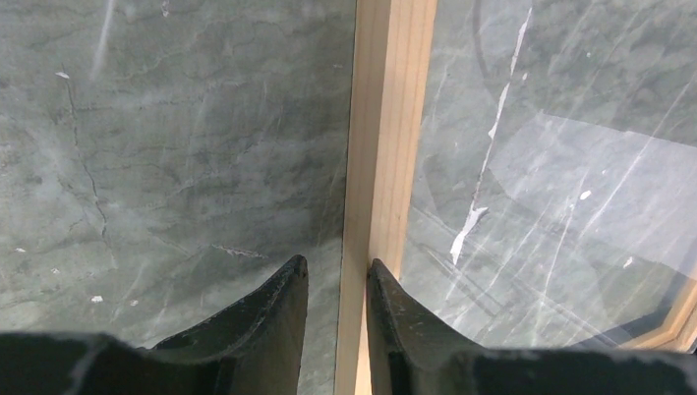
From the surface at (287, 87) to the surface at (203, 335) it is 7.9 cm.
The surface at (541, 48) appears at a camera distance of 16.9 cm.
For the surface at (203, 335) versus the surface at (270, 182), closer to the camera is the surface at (203, 335).
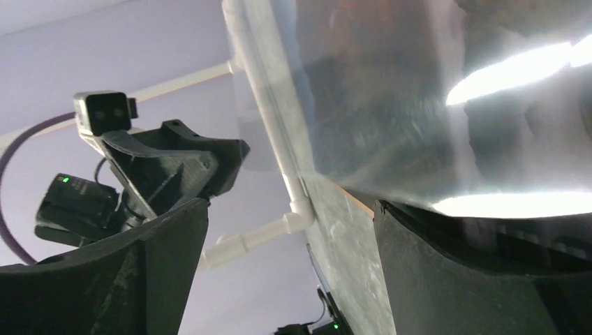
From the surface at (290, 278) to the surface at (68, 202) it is 70.8 cm.
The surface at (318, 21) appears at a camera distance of 17.8 cm.
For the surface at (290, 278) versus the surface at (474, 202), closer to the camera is the surface at (474, 202).
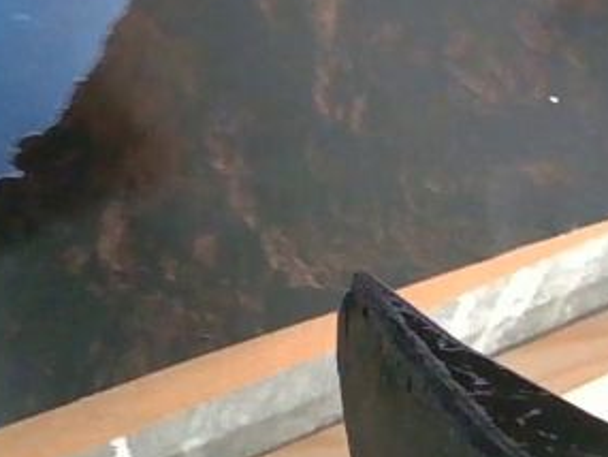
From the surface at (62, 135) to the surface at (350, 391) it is 6.1 cm.
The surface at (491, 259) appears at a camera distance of 22.4 cm.
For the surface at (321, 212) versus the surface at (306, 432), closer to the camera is the surface at (321, 212).
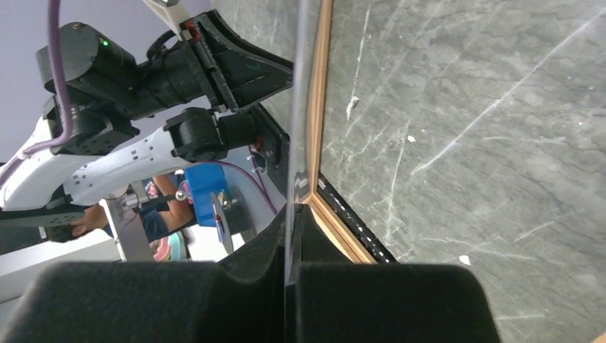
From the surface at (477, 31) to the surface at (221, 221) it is 83.1 cm.
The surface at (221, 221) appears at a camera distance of 90.2 cm.
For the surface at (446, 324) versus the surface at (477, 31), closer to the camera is the surface at (446, 324).
